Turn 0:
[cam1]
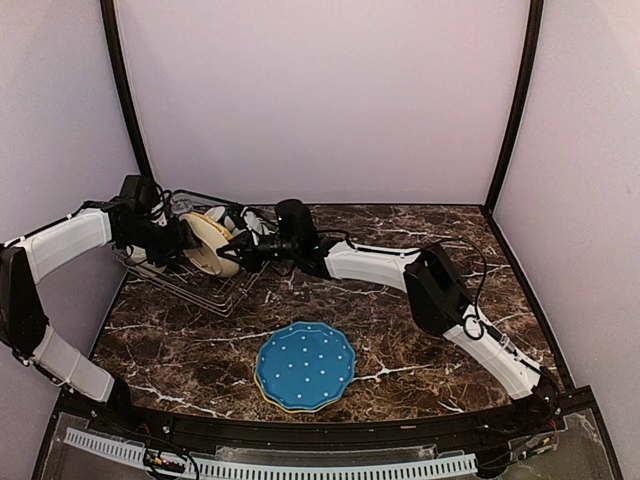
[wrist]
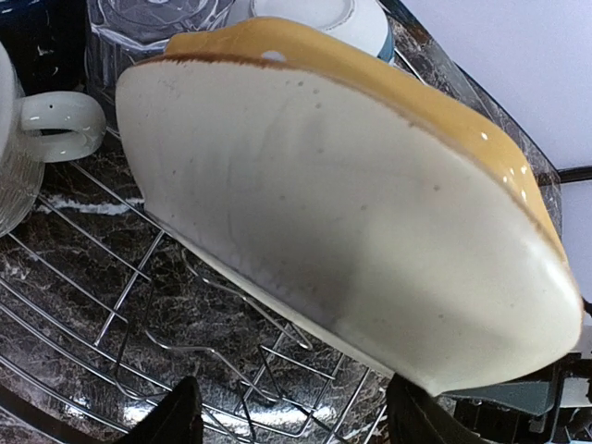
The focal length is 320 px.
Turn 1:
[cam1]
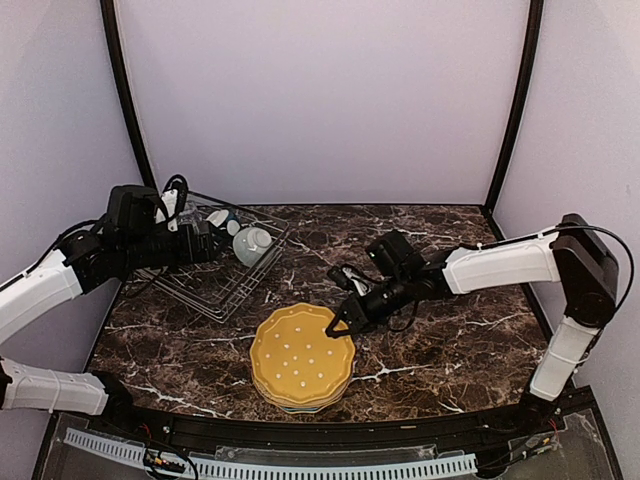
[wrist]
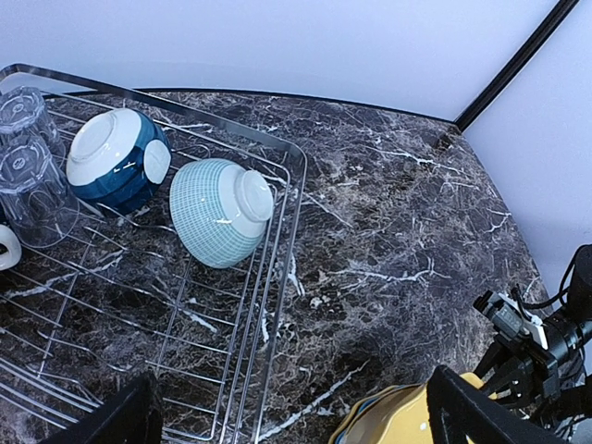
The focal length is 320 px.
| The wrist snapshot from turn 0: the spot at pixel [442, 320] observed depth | 6 cm. |
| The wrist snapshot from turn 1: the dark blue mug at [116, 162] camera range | 24 cm. |
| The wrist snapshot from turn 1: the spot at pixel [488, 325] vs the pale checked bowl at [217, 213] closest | The pale checked bowl at [217, 213]. |
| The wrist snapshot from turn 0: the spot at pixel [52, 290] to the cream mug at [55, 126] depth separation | 7 cm. |
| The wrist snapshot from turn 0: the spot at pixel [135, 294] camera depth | 20 cm. |
